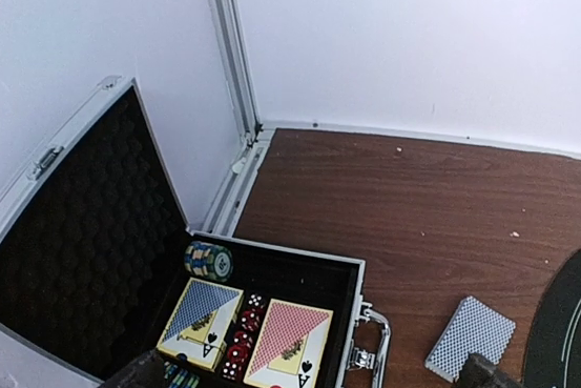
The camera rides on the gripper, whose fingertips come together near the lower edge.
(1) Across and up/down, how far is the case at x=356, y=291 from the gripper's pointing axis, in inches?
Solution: 2 right; 6 down
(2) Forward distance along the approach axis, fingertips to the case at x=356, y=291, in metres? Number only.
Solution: 0.21
